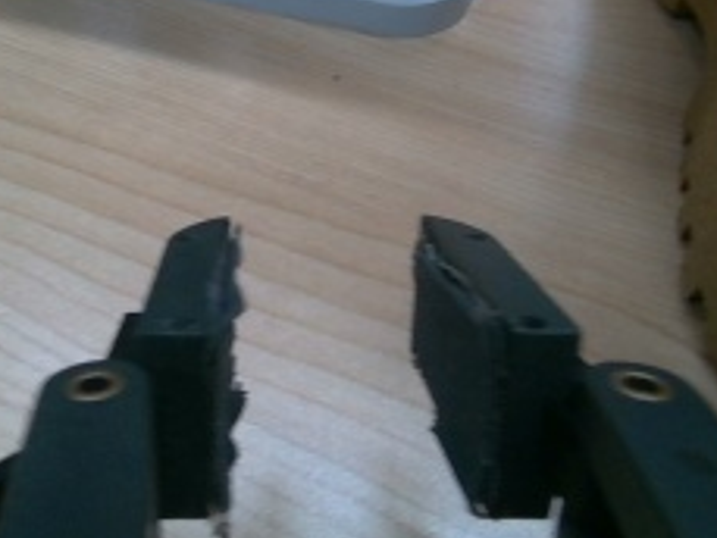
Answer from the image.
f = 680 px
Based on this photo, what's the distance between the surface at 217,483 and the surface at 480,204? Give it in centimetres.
12.2 cm
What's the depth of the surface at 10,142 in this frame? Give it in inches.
7.6 in
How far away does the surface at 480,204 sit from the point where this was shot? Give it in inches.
7.1 in
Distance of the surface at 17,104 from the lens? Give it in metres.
0.204 m
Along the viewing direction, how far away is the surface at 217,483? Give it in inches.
3.0 in
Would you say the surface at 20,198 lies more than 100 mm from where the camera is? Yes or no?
yes
